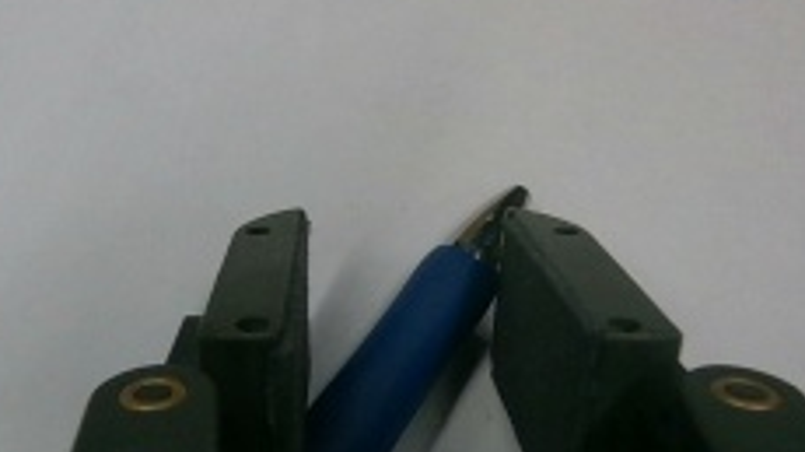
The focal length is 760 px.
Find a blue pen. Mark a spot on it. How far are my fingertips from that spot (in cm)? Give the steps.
Where the fingertips would meet: at (386, 279), depth ≈ 10.8 cm
Blue pen: at (365, 408), depth ≈ 9.5 cm
Forward = object depth - fingertip depth = 9.5 - 10.8 = -1.3 cm
Right of the fingertips ≈ -0.3 cm
Down from the fingertips ≈ 1.7 cm
Total distance = sqrt(forward^2 + right^2 + down^2) = sqrt((-1.3)^2 + (-0.3)^2 + 1.7^2) = 2.2 cm
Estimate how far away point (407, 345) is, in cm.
9.9
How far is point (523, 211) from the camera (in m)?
0.095
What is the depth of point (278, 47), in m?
0.129
